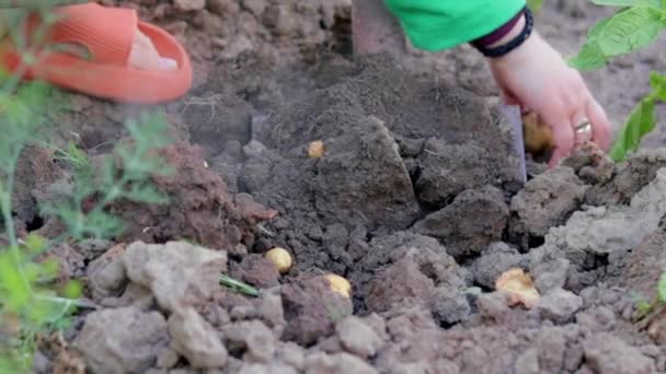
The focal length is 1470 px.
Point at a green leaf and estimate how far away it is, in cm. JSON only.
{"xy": [634, 129], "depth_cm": 154.5}
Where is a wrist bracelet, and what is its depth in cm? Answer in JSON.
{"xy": [512, 42], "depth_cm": 152.7}
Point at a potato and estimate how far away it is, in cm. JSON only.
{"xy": [537, 135], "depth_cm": 158.6}
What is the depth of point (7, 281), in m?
1.11
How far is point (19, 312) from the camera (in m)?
1.12
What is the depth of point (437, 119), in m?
1.49
